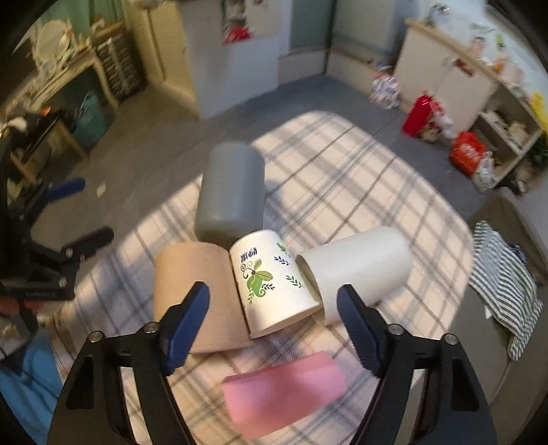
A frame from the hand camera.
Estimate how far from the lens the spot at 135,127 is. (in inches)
44.5 inches

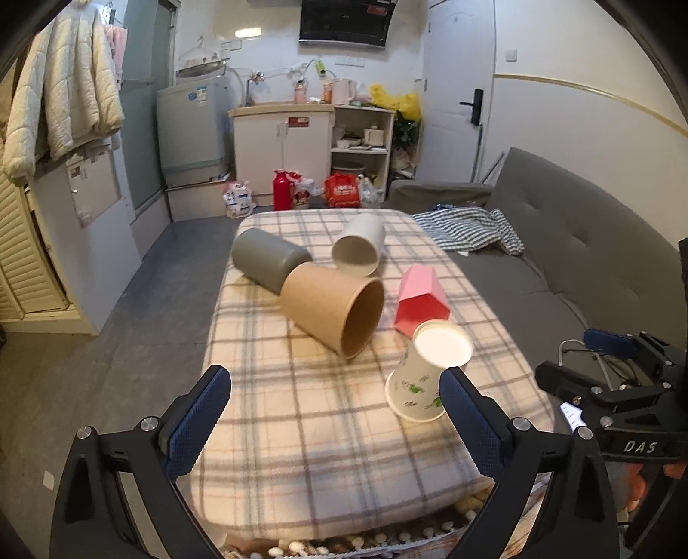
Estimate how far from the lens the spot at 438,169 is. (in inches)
68.9 inches

